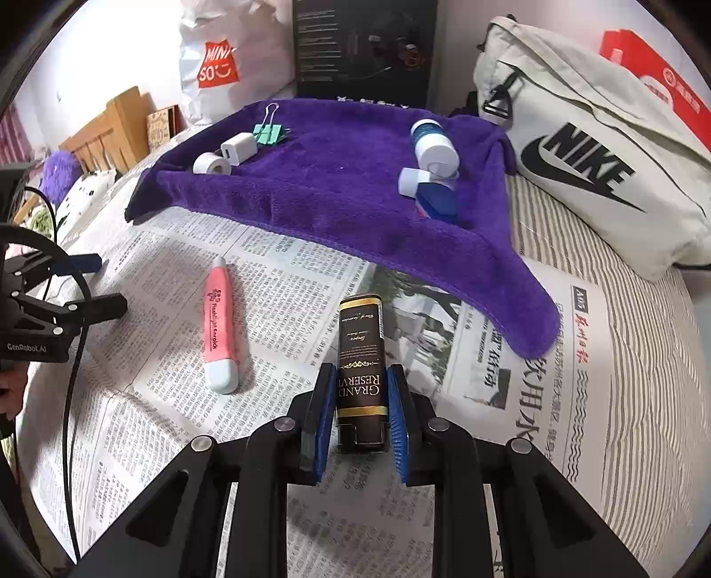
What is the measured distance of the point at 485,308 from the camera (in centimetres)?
14.4

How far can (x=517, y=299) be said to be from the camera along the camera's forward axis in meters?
0.125

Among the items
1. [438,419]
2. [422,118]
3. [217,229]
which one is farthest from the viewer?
[422,118]

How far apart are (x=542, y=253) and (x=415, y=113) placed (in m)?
0.207

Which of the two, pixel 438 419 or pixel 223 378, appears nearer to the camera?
pixel 438 419

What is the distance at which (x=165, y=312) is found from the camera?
146 millimetres

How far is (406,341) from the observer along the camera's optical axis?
141 millimetres

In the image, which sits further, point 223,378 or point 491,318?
point 491,318

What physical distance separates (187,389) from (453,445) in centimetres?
12.9

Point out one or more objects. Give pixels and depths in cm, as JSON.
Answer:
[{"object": "black-and-gold case", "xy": [360, 369], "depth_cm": 11.5}, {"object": "purple towel", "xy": [338, 200], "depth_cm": 14.6}, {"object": "white charger", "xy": [239, 149], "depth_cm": 22.7}, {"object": "green binder clip", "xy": [269, 132], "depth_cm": 25.8}, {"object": "newspaper", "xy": [147, 400], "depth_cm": 11.1}, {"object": "blue-and-white bottle", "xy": [433, 145], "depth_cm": 19.5}]

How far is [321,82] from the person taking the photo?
315 millimetres

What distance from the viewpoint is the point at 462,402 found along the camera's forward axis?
0.121 metres

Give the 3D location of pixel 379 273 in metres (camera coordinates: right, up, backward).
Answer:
(0.011, 0.018, -0.166)

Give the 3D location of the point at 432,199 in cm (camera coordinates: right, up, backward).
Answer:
(4.1, 6.0, -14.7)

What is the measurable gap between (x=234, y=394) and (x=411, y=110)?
1.047ft

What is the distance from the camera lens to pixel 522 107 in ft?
0.616

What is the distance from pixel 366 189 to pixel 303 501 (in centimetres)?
21.2

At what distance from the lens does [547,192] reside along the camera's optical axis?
233mm
